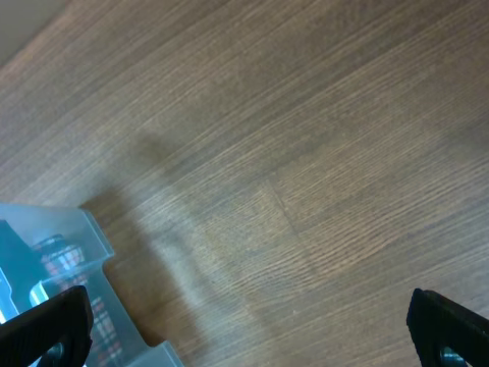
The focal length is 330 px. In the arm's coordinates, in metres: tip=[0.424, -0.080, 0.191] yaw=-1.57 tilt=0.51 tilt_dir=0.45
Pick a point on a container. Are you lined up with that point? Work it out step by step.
Container: at (38, 250)
Going straight down, the gripper lands at: (312, 227)
Offset right in the picture ≈ -0.234 m
Offset up in the picture ≈ -0.022 m
Picture right, in the arm's axes = (cos(yaw), sin(yaw)) = (cos(-1.57), sin(-1.57)) = (0.001, -1.000)
Picture up, in the arm's axes = (-sin(yaw), cos(yaw)) = (1.000, 0.001)
Move = offset right * picture right + offset up * picture up = -0.234 * (0.001, -1.000) + (-0.022) * (1.000, 0.001) = (-0.022, 0.234) m
Target = tip + move = (0.424, -0.080) + (-0.022, 0.234) = (0.402, 0.154) m
Distance to move = sqrt((-0.022)^2 + 0.234^2) = 0.235 m
Lined up (within 0.02 m)? 0.235 >= 0.02, so no
